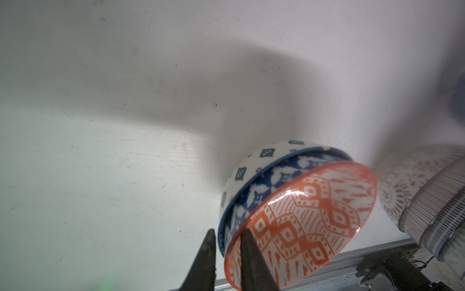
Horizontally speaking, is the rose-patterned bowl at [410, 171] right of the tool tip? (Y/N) Y
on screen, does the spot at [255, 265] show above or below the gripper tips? below
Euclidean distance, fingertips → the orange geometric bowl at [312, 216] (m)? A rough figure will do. 0.10
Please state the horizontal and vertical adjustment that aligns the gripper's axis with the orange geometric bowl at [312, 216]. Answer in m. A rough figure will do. 0.08 to the right, 0.04 down
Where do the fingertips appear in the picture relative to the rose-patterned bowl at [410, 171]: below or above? below
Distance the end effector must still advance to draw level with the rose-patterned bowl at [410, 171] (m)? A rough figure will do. 0.08
